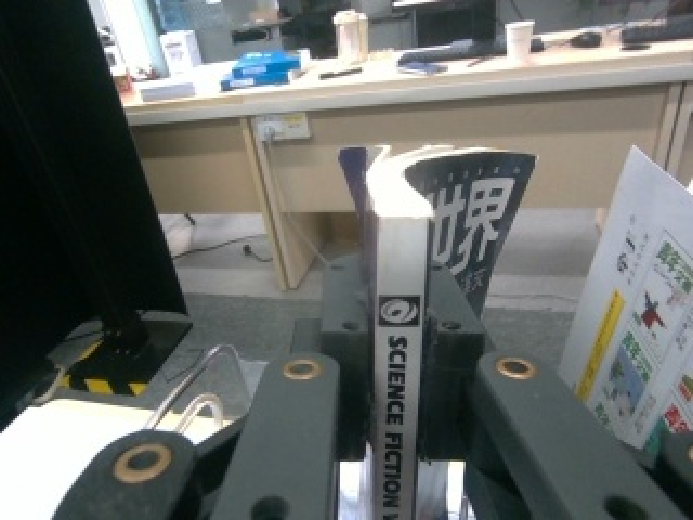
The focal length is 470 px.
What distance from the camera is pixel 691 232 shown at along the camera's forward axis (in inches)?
5.28

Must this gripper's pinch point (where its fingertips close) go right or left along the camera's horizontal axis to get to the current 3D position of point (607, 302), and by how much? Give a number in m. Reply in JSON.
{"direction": "right", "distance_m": 0.094}

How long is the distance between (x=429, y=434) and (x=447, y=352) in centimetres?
1.6

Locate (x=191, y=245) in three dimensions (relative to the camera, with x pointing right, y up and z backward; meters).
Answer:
(-0.744, 0.067, -2.251)

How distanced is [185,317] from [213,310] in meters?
0.11

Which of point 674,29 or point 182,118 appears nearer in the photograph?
point 674,29

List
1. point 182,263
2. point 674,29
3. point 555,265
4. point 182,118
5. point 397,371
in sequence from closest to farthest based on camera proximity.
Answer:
point 397,371, point 674,29, point 182,118, point 555,265, point 182,263

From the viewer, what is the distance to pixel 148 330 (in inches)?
63.57

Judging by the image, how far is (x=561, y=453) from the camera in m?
0.06

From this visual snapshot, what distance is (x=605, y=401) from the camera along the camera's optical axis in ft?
0.59

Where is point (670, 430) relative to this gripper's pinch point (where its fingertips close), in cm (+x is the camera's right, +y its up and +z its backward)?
(8.8, -4.3, -2.6)

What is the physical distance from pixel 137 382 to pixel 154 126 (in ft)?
2.78

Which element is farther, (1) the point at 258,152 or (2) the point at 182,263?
(2) the point at 182,263

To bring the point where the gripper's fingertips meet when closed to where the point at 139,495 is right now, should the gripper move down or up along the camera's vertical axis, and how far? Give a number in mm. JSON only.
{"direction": "down", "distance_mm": 19}

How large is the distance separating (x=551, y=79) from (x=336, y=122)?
588 mm

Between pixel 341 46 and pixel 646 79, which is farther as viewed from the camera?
pixel 341 46

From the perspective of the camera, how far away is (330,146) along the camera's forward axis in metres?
1.46

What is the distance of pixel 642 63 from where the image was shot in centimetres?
114.1

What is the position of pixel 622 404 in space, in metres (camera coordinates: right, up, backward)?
(0.098, -0.051, -0.168)

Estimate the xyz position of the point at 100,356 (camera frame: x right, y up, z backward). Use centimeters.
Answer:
(-80.6, -31.6, -152.4)

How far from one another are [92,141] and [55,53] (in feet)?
0.72

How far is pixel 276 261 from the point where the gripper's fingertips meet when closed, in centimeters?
165.8

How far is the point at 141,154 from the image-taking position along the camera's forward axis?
167.8cm

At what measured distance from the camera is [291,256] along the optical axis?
1758 millimetres

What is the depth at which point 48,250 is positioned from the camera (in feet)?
4.56

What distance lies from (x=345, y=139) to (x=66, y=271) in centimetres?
96.5

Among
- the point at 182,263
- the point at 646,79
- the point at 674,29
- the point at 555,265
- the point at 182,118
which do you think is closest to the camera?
the point at 646,79
